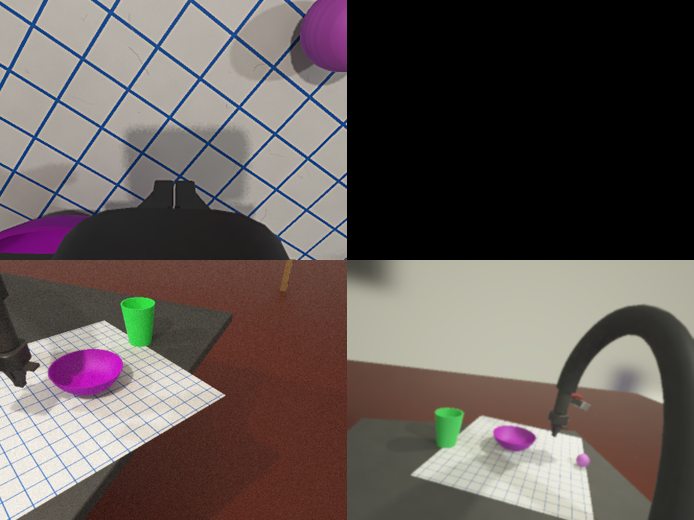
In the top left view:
### distance camera the spot at pixel x=65, y=110
Answer in cm.
~16.9cm

### distance camera the spot at pixel x=226, y=29
Answer in cm.
~15.0cm

### distance camera the spot at pixel x=185, y=61
Answer in cm.
~15.7cm

### distance camera the spot at pixel x=155, y=41
Answer in cm.
~15.3cm

### distance camera the spot at pixel x=126, y=168
Answer in cm.
~18.5cm

### distance camera the spot at pixel x=345, y=238
Answer in cm.
~21.1cm

### Estimate the true distance between the spot at pixel x=126, y=168 and the spot at pixel x=226, y=29. Answer in cm.
~10.6cm

### What's the spatial distance between the spot at pixel x=65, y=110 and the spot at pixel x=155, y=41 (cm)?
~6.8cm

